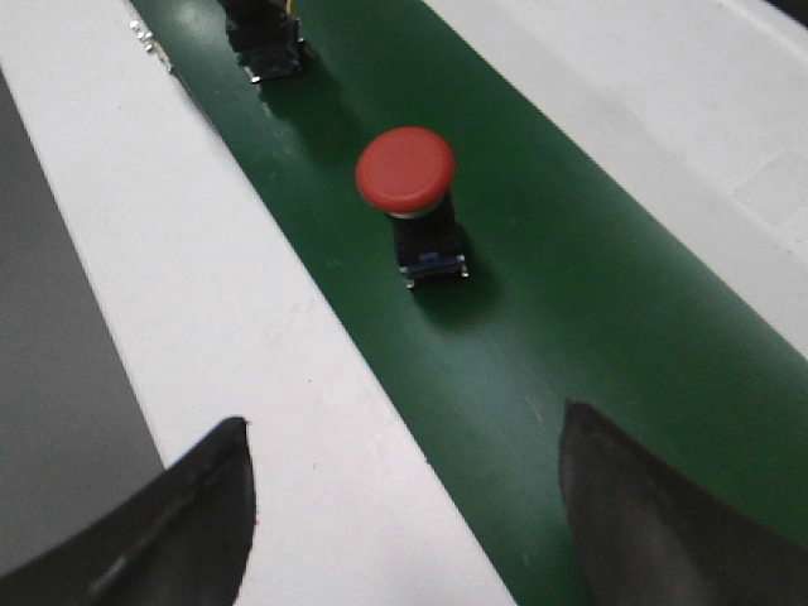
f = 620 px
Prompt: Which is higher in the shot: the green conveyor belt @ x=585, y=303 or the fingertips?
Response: the green conveyor belt @ x=585, y=303

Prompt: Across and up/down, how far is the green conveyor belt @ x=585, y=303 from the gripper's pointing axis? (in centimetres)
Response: right by 7.7 cm, down by 3.1 cm

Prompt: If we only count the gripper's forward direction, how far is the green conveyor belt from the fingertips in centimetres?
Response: approximately 15.7 cm

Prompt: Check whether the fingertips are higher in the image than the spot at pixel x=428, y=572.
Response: yes

